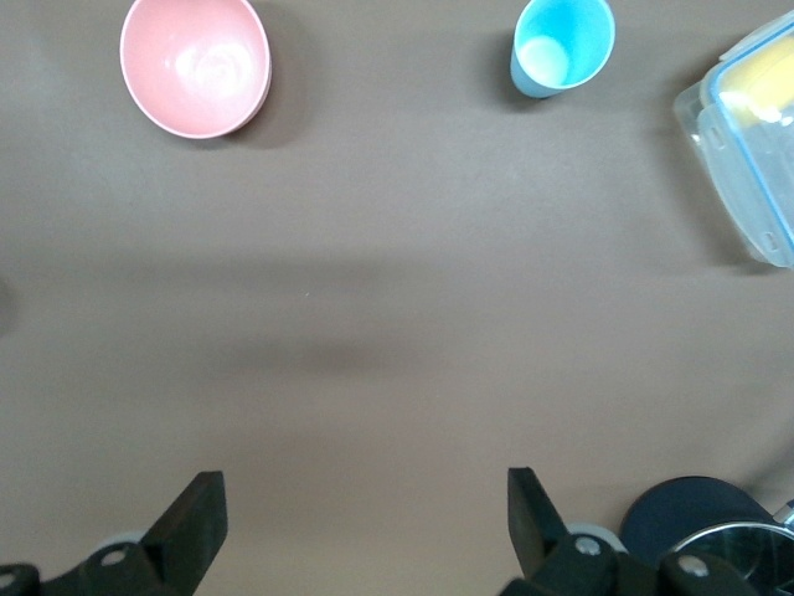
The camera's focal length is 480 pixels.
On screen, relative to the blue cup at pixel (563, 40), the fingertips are lower.
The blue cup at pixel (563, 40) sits 43.1 cm from the gripper's fingertips.
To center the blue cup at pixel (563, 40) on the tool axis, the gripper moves 16.3 cm to the right and 26.3 cm up.
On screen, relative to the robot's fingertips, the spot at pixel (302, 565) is lower.
